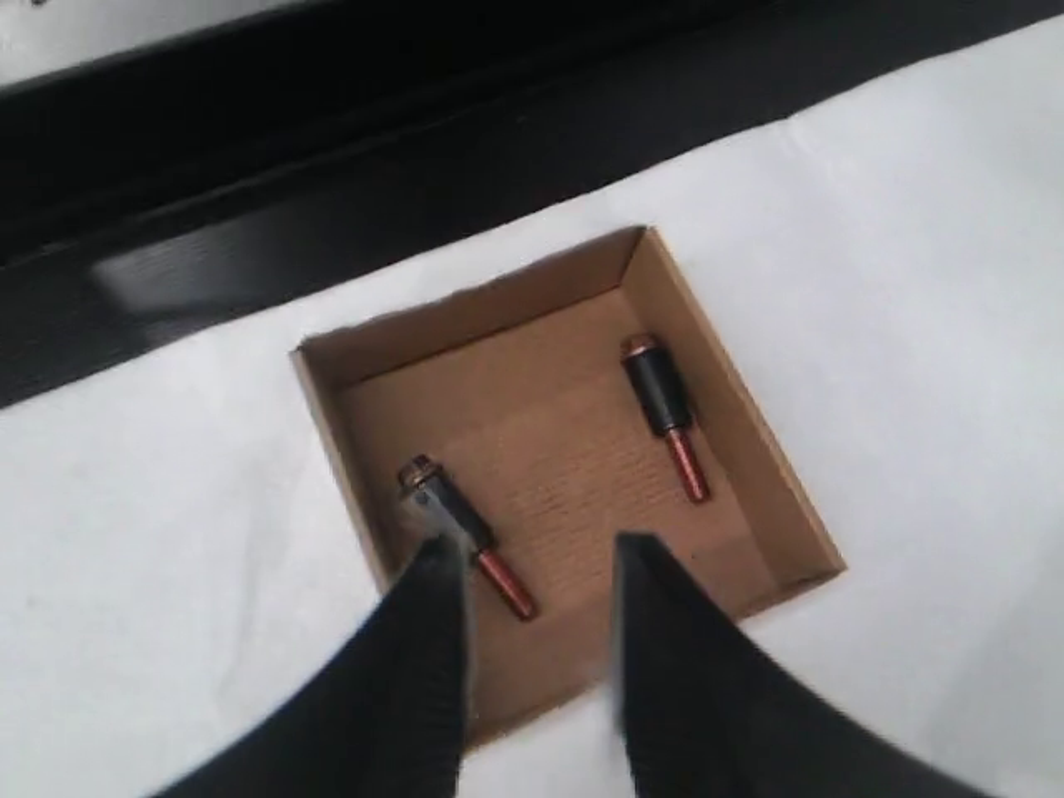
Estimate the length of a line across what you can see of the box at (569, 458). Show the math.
True span ~ 14.6 cm
Endpoints: (366, 555), (739, 379)
Span in pixels = sqrt((739 - 366)**2 + (555 - 379)**2) = 412 px
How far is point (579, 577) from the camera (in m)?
0.32
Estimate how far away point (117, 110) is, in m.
0.37
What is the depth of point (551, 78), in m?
0.40
